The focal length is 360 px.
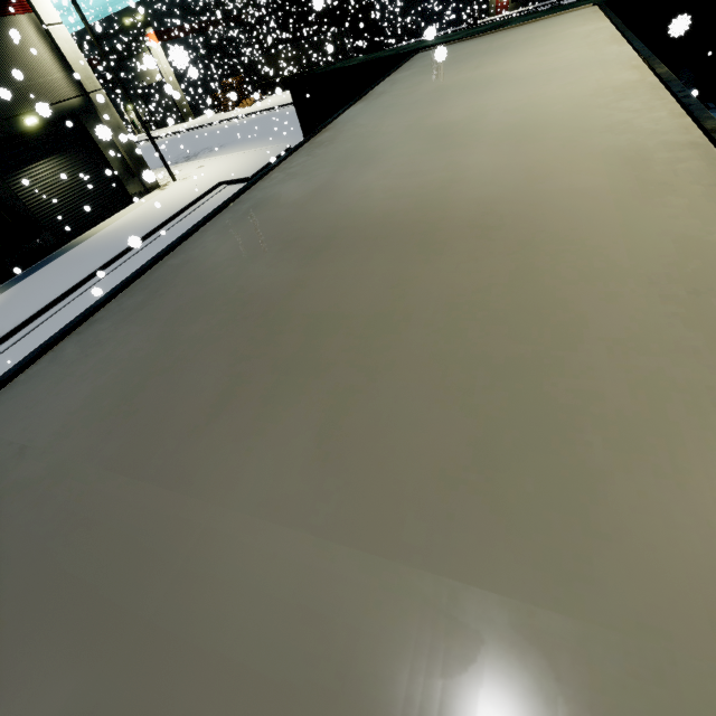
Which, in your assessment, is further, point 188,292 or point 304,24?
point 304,24

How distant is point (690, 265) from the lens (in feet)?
3.36

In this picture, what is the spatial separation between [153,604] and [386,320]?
3.03ft

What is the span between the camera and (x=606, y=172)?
60.3 inches

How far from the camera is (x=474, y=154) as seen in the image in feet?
6.76

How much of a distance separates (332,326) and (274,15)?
210 ft

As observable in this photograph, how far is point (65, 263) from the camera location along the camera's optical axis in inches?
600

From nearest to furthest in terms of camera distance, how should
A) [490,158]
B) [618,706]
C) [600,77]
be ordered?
[618,706], [490,158], [600,77]

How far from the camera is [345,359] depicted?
1.10 metres

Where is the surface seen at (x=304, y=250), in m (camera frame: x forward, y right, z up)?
(1.71, -0.25, 0.52)

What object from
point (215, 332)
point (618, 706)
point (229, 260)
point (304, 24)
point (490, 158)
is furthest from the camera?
point (304, 24)

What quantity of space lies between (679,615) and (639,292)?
798 millimetres

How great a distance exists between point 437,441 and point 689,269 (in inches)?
35.4

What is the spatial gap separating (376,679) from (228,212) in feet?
8.35

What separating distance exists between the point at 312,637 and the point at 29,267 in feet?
71.4

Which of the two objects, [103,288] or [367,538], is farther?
[103,288]

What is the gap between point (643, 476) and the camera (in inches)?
26.4

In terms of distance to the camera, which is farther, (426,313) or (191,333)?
(191,333)

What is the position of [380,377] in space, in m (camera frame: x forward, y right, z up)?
(1.01, 0.06, -0.06)

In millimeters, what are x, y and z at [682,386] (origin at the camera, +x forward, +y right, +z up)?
(775, 703, -62)

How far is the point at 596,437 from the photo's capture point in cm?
74

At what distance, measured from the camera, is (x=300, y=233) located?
1.87 m

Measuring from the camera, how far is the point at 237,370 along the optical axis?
1.18 m
